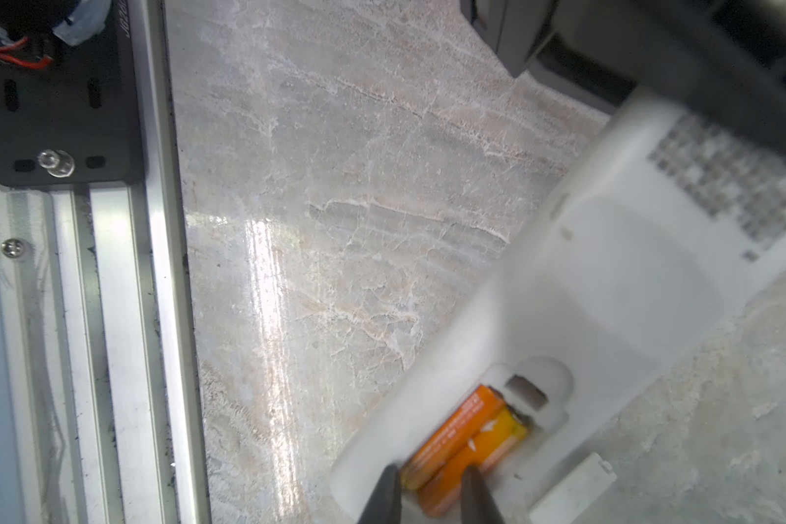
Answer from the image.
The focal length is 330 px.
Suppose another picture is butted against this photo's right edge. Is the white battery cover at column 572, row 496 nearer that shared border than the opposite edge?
yes
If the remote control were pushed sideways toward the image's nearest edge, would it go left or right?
right
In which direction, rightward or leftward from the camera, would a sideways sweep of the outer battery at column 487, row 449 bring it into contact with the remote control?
rightward
